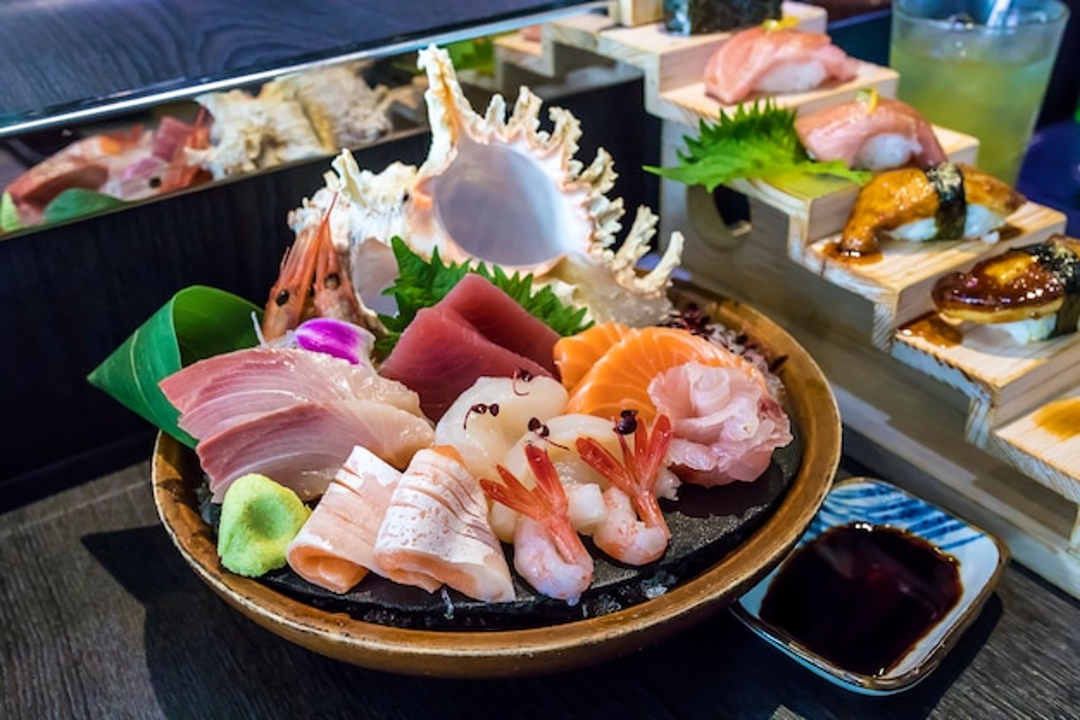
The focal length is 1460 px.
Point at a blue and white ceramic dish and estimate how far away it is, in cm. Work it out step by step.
Pixel: (911, 520)
Edges: (780, 648), (980, 530)
Apparent size = √((980 − 780)² + (648 − 530)²) = 232 px
Physical size ≈ 8.1 cm
Distance = focal length × physical size ÷ apparent size = 1460 × 8.1 ÷ 232 = 51.0 cm
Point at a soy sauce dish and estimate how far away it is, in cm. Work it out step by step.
Pixel: (873, 589)
Edges: (756, 631), (1001, 544)
Apparent size = √((1001 − 756)² + (631 − 544)²) = 260 px
Physical size ≈ 8.9 cm
Distance = focal length × physical size ÷ apparent size = 1460 × 8.9 ÷ 260 = 50.0 cm
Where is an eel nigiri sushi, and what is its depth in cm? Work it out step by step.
Pixel: (927, 208)
Edges: (847, 220), (1020, 194)
Apparent size = √((1020 − 847)² + (220 − 194)²) = 175 px
Physical size ≈ 6.8 cm
Distance = focal length × physical size ÷ apparent size = 1460 × 6.8 ÷ 175 = 56.7 cm
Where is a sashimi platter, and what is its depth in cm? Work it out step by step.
Pixel: (478, 415)
Edges: (90, 378), (835, 435)
Apparent size = √((835 − 90)² + (435 − 378)²) = 747 px
Physical size ≈ 24.9 cm
Distance = focal length × physical size ÷ apparent size = 1460 × 24.9 ÷ 747 = 48.7 cm
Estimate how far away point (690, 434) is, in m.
0.48
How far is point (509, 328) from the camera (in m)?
0.52
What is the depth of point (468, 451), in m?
0.47
